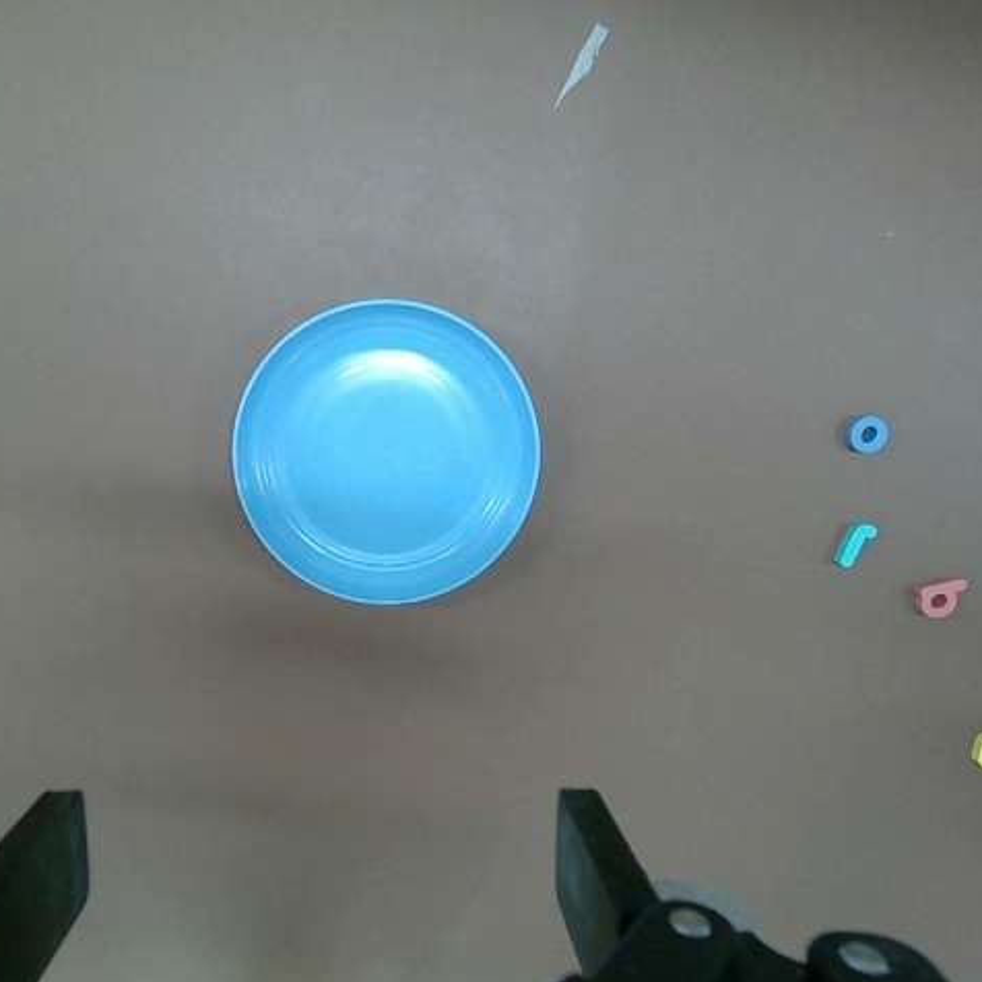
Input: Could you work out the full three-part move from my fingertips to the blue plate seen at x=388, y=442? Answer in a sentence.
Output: Travel 0.02 meters to the right, 0.07 meters up and 0.37 meters forward.
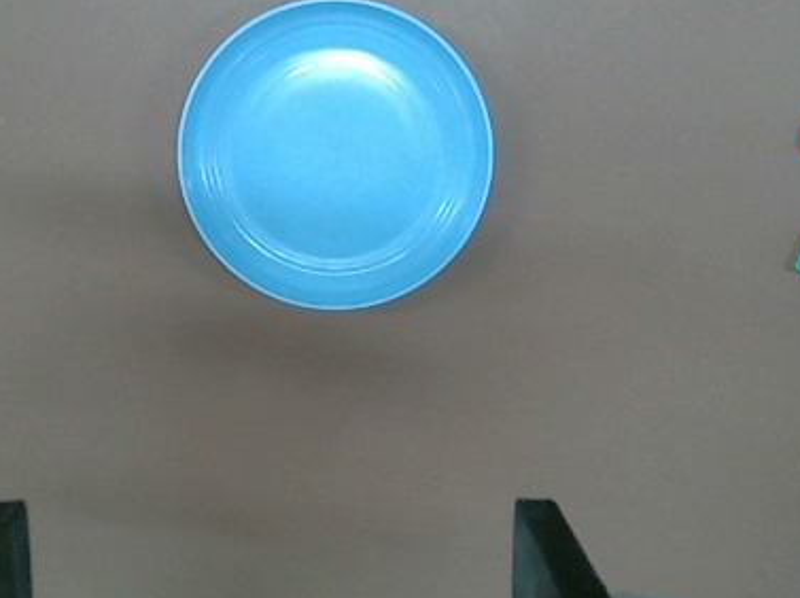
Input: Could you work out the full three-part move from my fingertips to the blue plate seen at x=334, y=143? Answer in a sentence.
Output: Travel 0.02 meters to the right, 0.07 meters up and 0.37 meters forward.
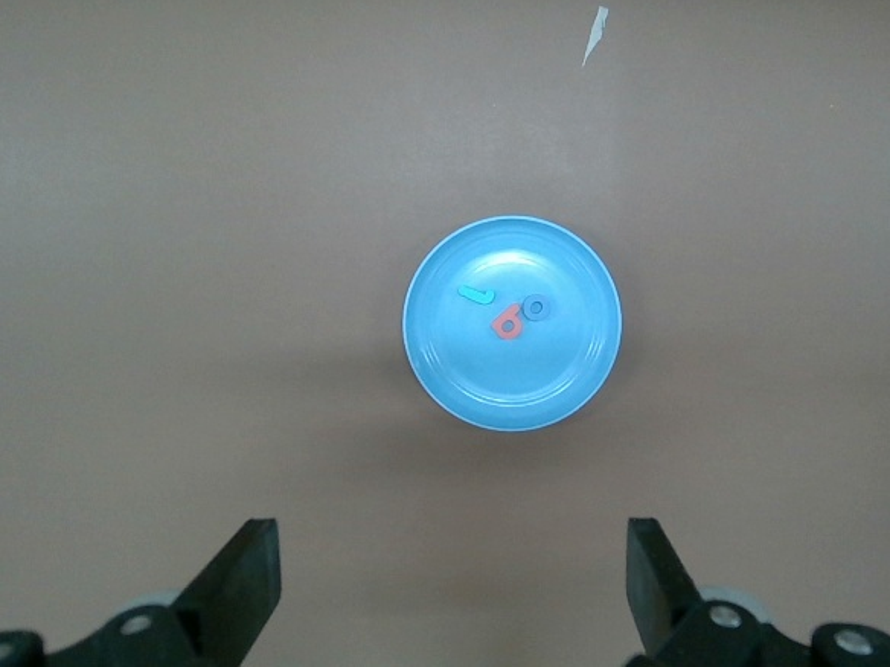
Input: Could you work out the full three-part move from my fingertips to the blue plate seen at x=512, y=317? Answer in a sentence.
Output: Travel 0.03 meters to the right, 0.02 meters up and 0.39 meters forward.
